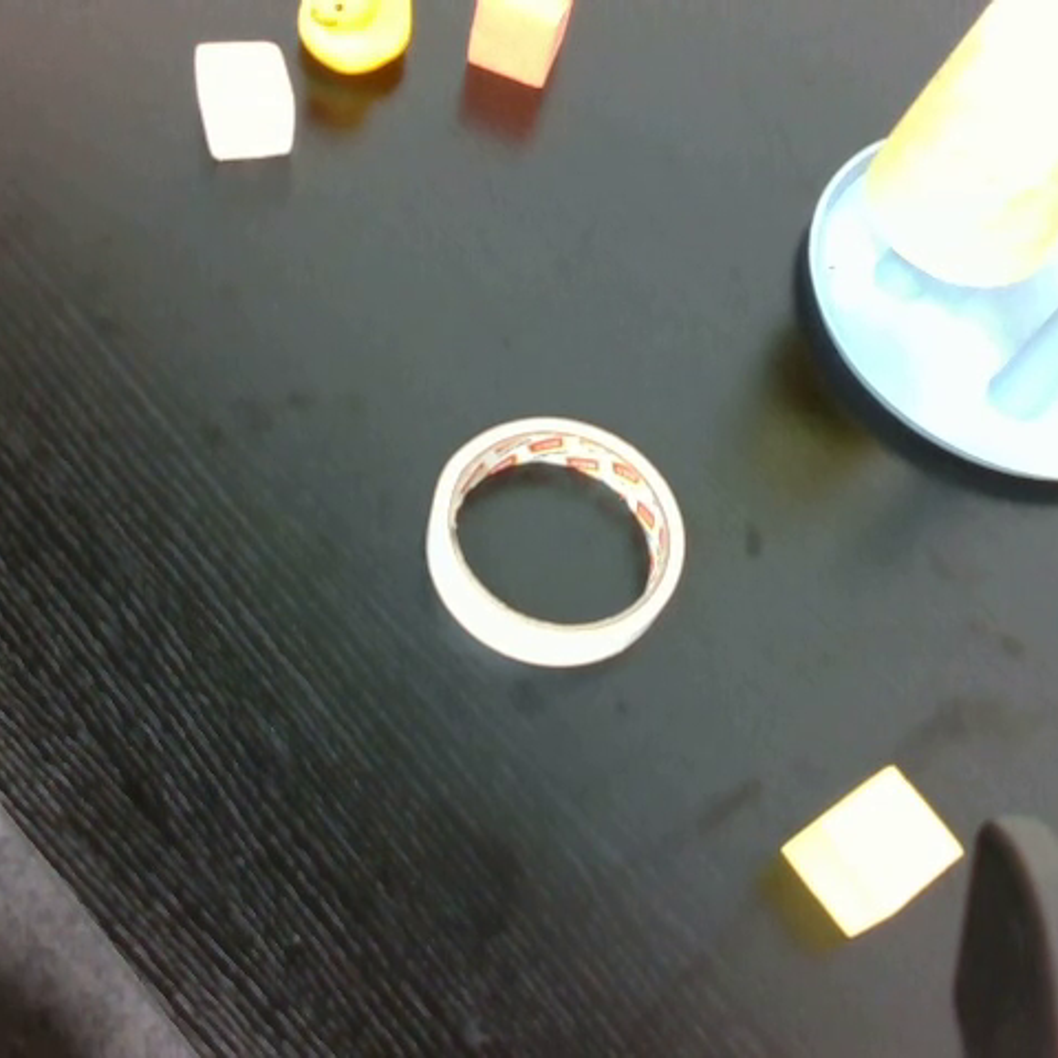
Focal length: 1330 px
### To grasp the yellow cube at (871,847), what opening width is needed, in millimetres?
48 mm.

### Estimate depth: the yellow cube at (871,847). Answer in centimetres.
42 cm.

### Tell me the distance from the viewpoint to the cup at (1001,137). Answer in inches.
19 in.

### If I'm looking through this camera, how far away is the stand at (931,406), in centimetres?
56 cm.

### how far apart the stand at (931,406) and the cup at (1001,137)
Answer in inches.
5 in.

